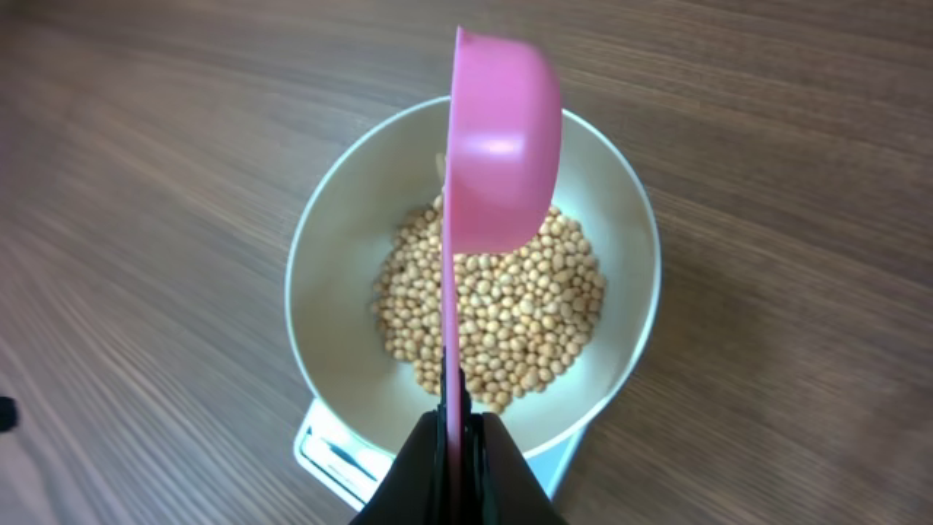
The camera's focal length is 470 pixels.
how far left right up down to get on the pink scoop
1.0 centimeters right and 5.2 centimeters up in the end effector's frame.
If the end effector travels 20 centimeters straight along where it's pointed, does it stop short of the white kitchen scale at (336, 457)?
no
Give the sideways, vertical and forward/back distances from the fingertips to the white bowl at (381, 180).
You'd move 4.5 centimeters left, 0.5 centimeters up and 17.9 centimeters forward.
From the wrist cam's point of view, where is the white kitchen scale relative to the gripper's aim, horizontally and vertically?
Needs 7.7 centimeters left and 15.6 centimeters down to point at the white kitchen scale.
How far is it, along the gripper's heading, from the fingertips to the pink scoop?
4.7 centimeters more.
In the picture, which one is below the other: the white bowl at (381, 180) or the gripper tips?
The gripper tips appear below the white bowl at (381, 180) in the picture.
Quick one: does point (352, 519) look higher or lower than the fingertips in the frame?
In the frame, point (352, 519) appears lower than the fingertips.
